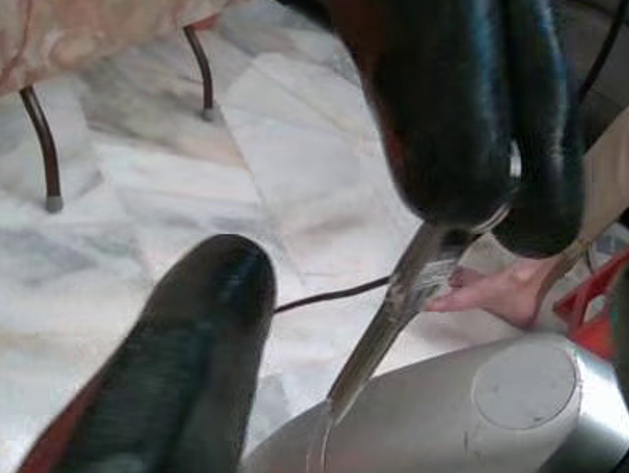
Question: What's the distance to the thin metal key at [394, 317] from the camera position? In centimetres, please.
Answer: Around 11.4 cm.

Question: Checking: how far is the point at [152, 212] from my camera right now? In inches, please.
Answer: Depth: 45.5 in.

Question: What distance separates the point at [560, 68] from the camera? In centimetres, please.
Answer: 8.4 cm or so.

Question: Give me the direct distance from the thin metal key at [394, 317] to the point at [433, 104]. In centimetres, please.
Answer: 4.6 cm

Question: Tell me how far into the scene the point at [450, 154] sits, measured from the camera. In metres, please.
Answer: 0.080 m.

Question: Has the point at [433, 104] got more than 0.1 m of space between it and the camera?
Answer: No

